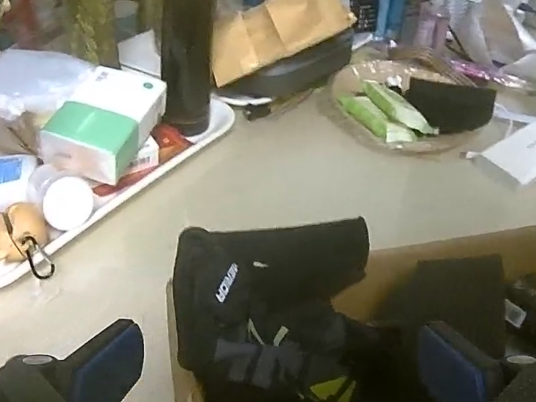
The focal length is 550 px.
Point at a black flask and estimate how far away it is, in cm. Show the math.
Location: (188, 38)
Endpoints: (160, 36), (210, 38)
Apparent span = √((210 - 160)² + (38 - 36)²) = 50 px
Actual span ≈ 5.6 cm
Distance = focal length · actual span / apparent span = 550 · 5.6 / 50 = 61.6 cm
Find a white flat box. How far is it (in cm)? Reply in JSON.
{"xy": [528, 153], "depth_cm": 65.0}
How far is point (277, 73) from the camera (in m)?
0.69
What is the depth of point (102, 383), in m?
0.11
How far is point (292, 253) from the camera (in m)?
0.26
